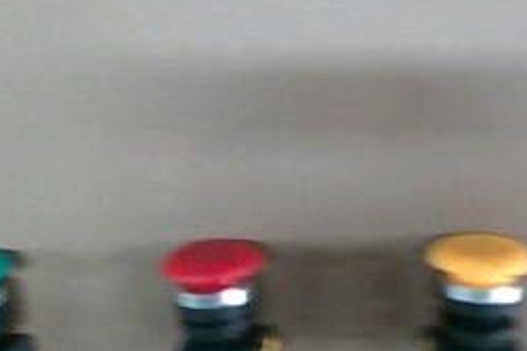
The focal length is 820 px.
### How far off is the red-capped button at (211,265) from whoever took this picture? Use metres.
0.313

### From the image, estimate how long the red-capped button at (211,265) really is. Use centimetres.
3.9

